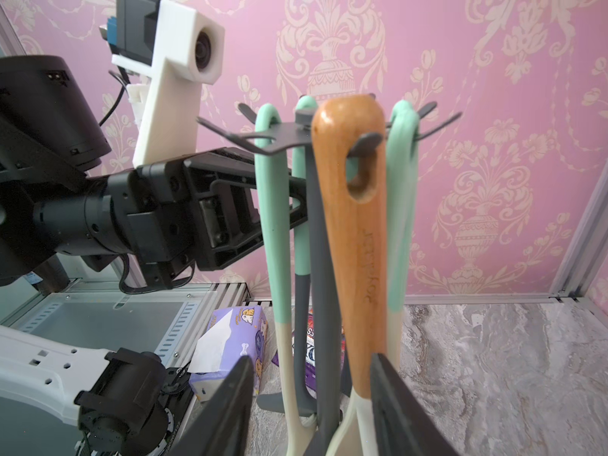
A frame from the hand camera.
jaw tips to the tissue pack at pixel (249, 325) forward along the gripper's axis: 272 mm.
remaining stroke from the jaw tips to the wooden handle: 8 mm.
lateral and vertical TCP move to the wooden handle: Right: 9 mm and up: 81 mm.
L/R of the tissue pack at pixel (249, 325) w.r.t. gripper: Left.
